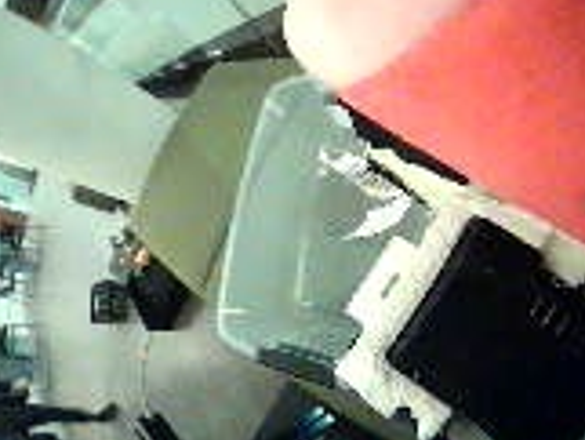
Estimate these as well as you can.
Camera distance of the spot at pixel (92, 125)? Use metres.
1.045 metres
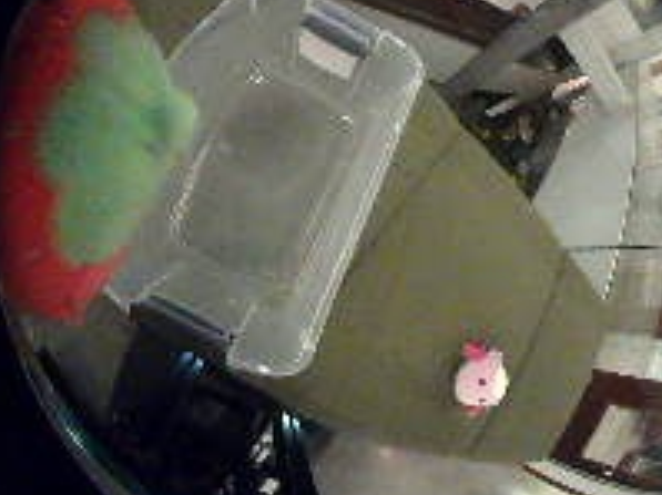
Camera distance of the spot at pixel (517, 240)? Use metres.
0.538 metres
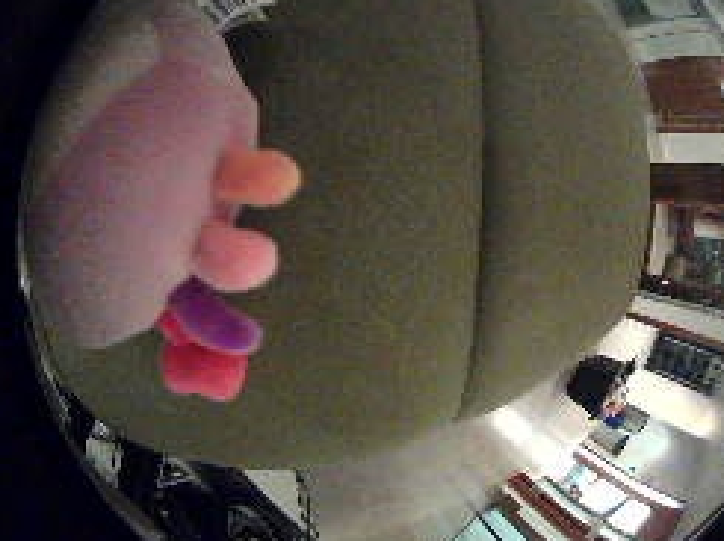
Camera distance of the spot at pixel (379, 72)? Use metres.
0.094 metres
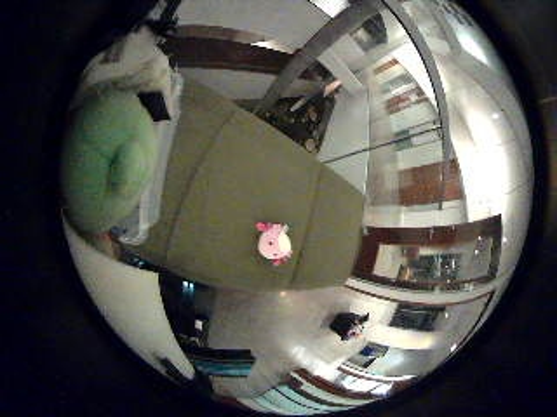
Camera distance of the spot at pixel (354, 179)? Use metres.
2.479 metres
